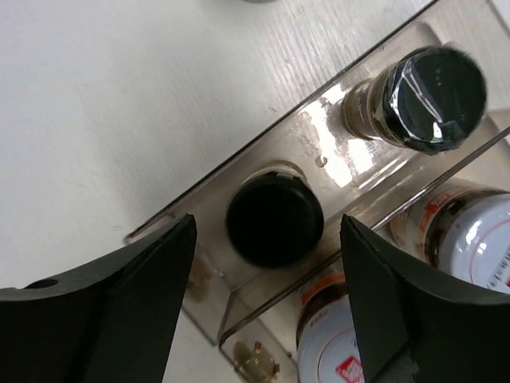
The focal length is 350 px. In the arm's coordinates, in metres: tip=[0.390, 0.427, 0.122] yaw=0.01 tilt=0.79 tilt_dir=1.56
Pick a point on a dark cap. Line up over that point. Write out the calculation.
Dark cap: pixel (275, 214)
Going straight down, the gripper lands at: (267, 222)
Error right in the picture ≈ 0.003 m
Error up in the picture ≈ 0.006 m
Picture right, in the arm's axes = (cos(yaw), sin(yaw)) = (cos(0.01), sin(0.01)) = (1.000, 0.010)
Picture up, in the arm's axes = (-sin(yaw), cos(yaw)) = (-0.010, 1.000)
Move = error right × picture right + error up × picture up = 0.003 × (1.000, 0.010) + 0.006 × (-0.010, 1.000) = (0.003, 0.006) m
New position = tip + move = (0.390, 0.427) + (0.003, 0.006) = (0.393, 0.433) m
Distance to move = √(0.003² + 0.006²) = 0.007 m
Lined up before moving (within 0.02 m)? 0.007 < 0.02, so yes
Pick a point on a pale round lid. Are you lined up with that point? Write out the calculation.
Pale round lid: pixel (504, 244)
Going straight down, the gripper lands at: (267, 222)
Error right in the picture ≈ 0.105 m
Error up in the picture ≈ -0.009 m
Picture right, in the arm's axes = (cos(yaw), sin(yaw)) = (cos(0.01), sin(0.01)) = (1.000, 0.010)
Picture up, in the arm's axes = (-sin(yaw), cos(yaw)) = (-0.010, 1.000)
Move = error right × picture right + error up × picture up = 0.105 × (1.000, 0.010) + (-0.009) × (-0.010, 1.000) = (0.105, -0.008) m
New position = tip + move = (0.390, 0.427) + (0.105, -0.008) = (0.495, 0.419) m
Distance to move = √(0.105² + (-0.008)²) = 0.105 m
Lined up (within 0.02 m)? 0.105 ≥ 0.02, so no
